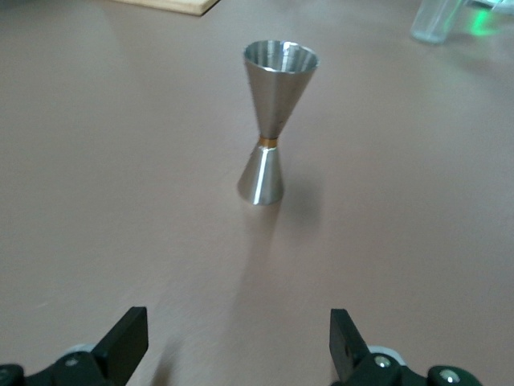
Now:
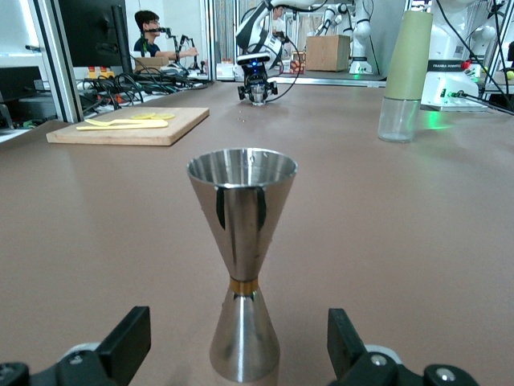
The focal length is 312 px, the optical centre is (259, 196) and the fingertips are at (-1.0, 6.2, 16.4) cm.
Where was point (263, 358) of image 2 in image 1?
[272, 192]
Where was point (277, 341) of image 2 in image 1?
[283, 185]
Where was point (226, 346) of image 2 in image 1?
[250, 180]
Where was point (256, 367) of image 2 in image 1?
[267, 197]
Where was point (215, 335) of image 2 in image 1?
[243, 172]
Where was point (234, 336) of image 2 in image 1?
[256, 175]
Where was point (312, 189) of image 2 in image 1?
[332, 79]
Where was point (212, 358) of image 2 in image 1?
[239, 187]
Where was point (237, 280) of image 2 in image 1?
[264, 137]
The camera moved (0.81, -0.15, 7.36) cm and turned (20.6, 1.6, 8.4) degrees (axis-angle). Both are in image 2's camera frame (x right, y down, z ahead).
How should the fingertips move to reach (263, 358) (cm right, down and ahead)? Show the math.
In image 1: (272, 192)
Lens distortion: small
Corrected for the turn = (272, 192) rotated by (-20.6, -1.6, -8.4) degrees = (272, 307)
Parallax in y = 307 - 358 = -51 px
Pixels from centre = 307 - 196 = 111 px
Depth = (focal length * move down - pixels from centre * move ahead) / parallax = (312 * (-0.15) - 111 * 7.36) / (-51) = (-46.8 - 816.96) / (-51) = -863.76 / (-51) = 16.9 cm
Right of the camera = (x - centre x) * depth / focal length = (263 - 259) * 16.9 / 312 = 0.2 cm
Down from the camera = (y - centre y) * depth / focal length = (358 - 196) * 16.9 / 312 = 8.8 cm
From the fingertips = (right, down, depth) - fingertips = (0.2, 8.8, 16.9) - (-1.0, 6.2, 16.4) = (1.2, 2.6, 0.5) cm
Between the fingers? no
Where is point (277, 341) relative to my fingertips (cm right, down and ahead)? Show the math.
In image 1: (283, 185)
Lens distortion: small
Corrected for the turn = (283, 185) rotated by (-20.6, -1.6, -8.4) degrees = (282, 297)
Parallax in y = 297 - 341 = -44 px
Pixels from centre = 297 - 196 = 101 px
Depth = (focal length * move down - pixels from centre * move ahead) / parallax = (312 * (-0.15) - 101 * 7.36) / (-44) = (-46.8 - 743.36) / (-44) = -790.16 / (-44) = 18.0 cm
Right of the camera = (x - centre x) * depth / focal length = (277 - 259) * 18.0 / 312 = 1.0 cm
Down from the camera = (y - centre y) * depth / focal length = (341 - 196) * 18.0 / 312 = 8.4 cm
From the fingertips = (right, down, depth) - fingertips = (1.0, 8.4, 18.0) - (-1.0, 6.2, 16.4) = (2.0, 2.2, 1.6) cm
Between the fingers? no
